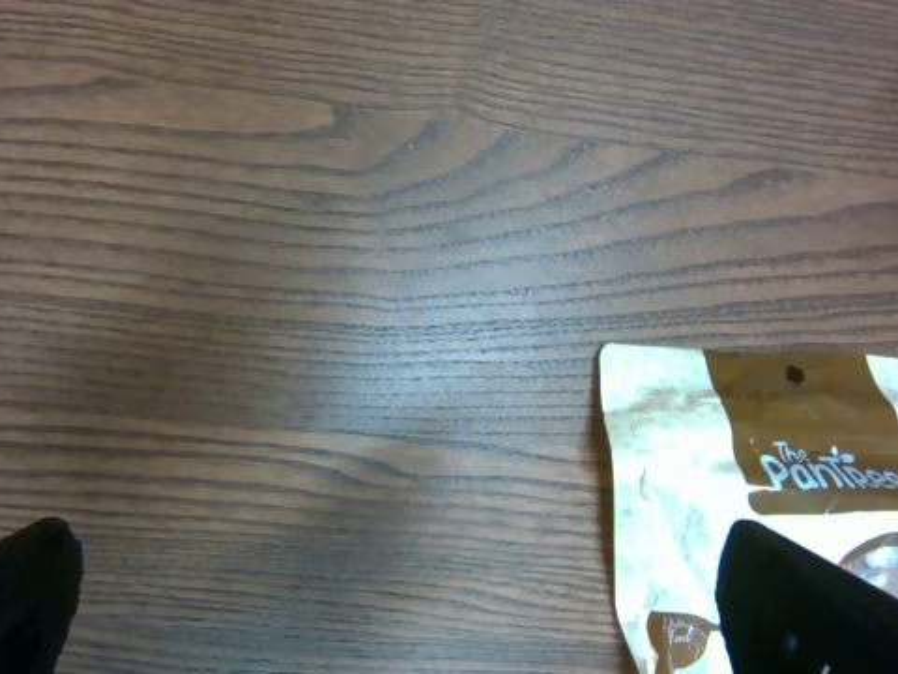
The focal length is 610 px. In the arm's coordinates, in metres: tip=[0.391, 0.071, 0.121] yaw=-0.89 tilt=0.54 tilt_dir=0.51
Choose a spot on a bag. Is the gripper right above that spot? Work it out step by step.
Bag: pixel (824, 446)
Where the gripper would land: (351, 457)
Gap right in the image ≈ 0.176 m
Gap up in the image ≈ 0.006 m
Image right, in the arm's axes = (cos(yaw), sin(yaw)) = (cos(-0.89), sin(-0.89)) = (0.629, -0.777)
Image up, in the arm's axes = (-sin(yaw), cos(yaw)) = (0.777, 0.629)
Move = gap right * image right + gap up * image up = 0.176 * (0.629, -0.777) + 0.006 * (0.777, 0.629) = (0.115, -0.133) m
New position = tip + move = (0.391, 0.071) + (0.115, -0.133) = (0.506, -0.062) m
Length of the move = sqrt(0.115^2 + (-0.133)^2) = 0.176 m
Lined up (within 0.02 m)? 0.176 >= 0.02, so no
